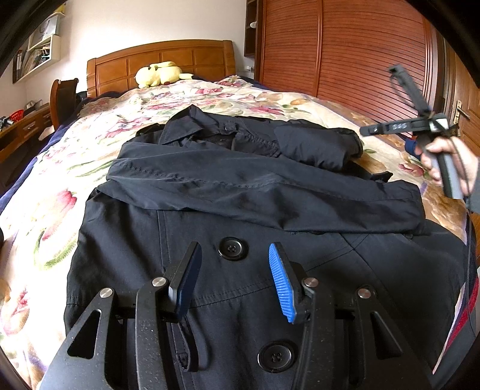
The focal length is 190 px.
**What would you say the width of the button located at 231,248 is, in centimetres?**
2.3 centimetres

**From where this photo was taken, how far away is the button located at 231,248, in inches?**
6.2 inches

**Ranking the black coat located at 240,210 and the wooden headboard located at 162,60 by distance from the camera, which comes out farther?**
The wooden headboard

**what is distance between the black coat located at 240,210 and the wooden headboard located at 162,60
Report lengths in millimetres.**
1709 millimetres

